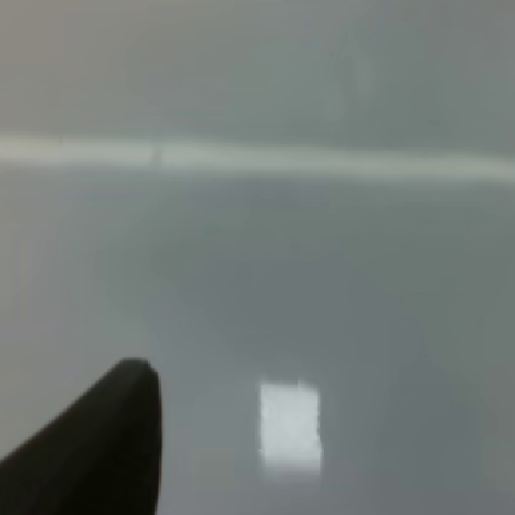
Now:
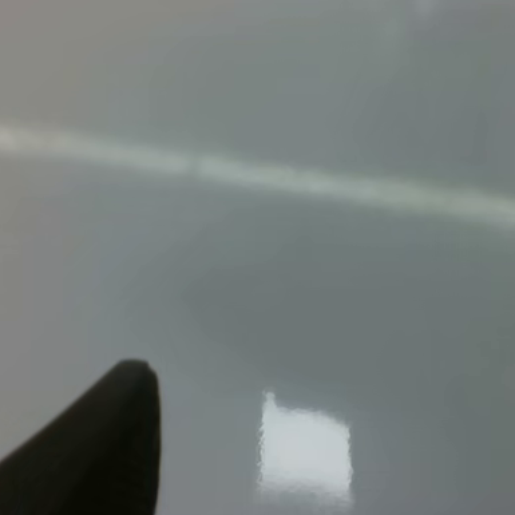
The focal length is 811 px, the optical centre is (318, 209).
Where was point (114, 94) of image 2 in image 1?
[29, 209]
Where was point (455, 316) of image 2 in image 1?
[415, 393]
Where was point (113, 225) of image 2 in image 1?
[47, 346]
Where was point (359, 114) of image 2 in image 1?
[290, 199]
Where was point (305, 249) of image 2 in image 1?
[253, 345]
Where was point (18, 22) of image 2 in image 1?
out of view
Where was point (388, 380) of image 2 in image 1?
[355, 467]
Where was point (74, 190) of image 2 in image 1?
[1, 315]
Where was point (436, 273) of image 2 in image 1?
[391, 352]
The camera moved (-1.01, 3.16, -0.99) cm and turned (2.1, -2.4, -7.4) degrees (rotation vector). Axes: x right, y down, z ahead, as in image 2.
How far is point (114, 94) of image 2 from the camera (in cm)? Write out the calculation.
Match in image 1: (29, 209)
Lens distortion: small
Without the rotation = (29, 209) rotated by (-2.1, 2.4, 7.4) degrees = (67, 204)
Shift in y = 204 − 94 = 110 px
Pixels from centre = 204 − 209 = -5 px
Depth = (focal length × move down − pixels from centre × move ahead) / shift = (811 × 3.16 − (-5) × (-0.99)) / 110 = (2562.76 − 4.95) / 110 = 2557.81 / 110 = 23.3 cm
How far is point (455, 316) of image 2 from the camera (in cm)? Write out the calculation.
Match in image 1: (415, 393)
Lens distortion: small
Without the rotation = (415, 393) rotated by (-2.1, 2.4, 7.4) degrees = (424, 439)
Shift in y = 439 − 316 = 123 px
Pixels from centre = 439 − 209 = 230 px
Depth = (focal length × move down − pixels from centre × move ahead) / shift = (811 × 3.16 − 230 × (-0.99)) / 123 = (2562.76 − (-227.7)) / 123 = 2790.46 / 123 = 22.7 cm
